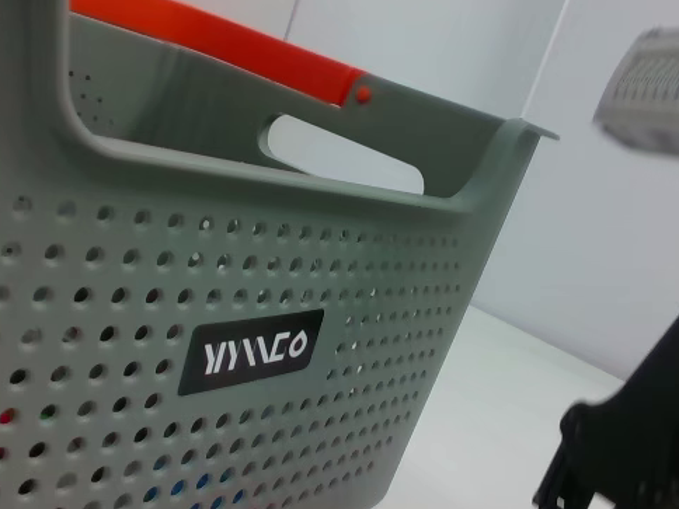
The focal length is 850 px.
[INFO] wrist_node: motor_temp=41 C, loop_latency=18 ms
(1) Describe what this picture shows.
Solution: A grey-green plastic basket full of small holes, with a dark label and a red-orange handle, stands on a white surface against pale walls, with blurry dark and whitish objects at the right.
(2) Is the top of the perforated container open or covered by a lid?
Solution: Open, with no lid
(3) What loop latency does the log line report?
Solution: The reported loop latency is 18 ms.
(4) Camera distance of the spot at 249,42 (millimeters)?
Solution: around 499 millimeters
(5) How far is the bin located at 194,384 from where the picture was taken (millimeters)?
Solution: around 240 millimeters
